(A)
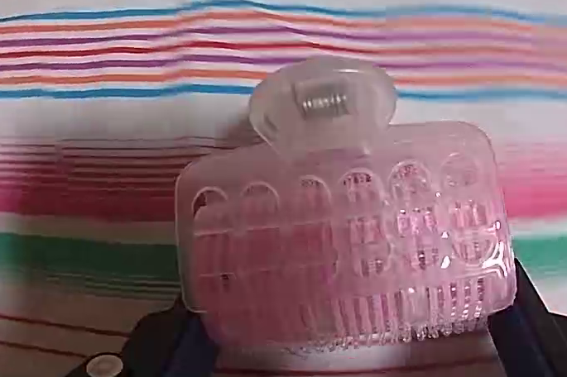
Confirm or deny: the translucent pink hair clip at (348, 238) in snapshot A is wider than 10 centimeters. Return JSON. {"result": false}
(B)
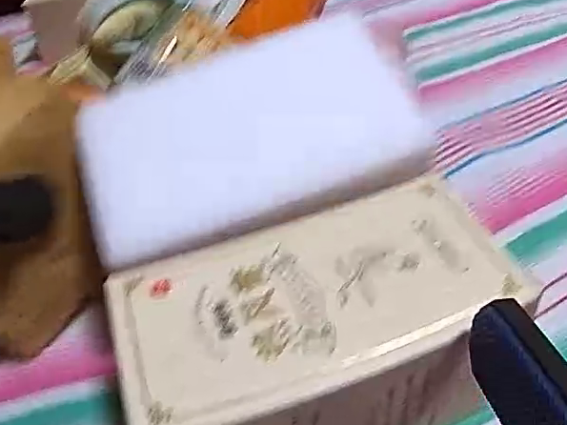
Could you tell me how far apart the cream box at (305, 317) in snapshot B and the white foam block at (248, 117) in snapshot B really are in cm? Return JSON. {"result_cm": 6.2}
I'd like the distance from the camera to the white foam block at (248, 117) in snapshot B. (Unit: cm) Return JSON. {"result_cm": 16.6}
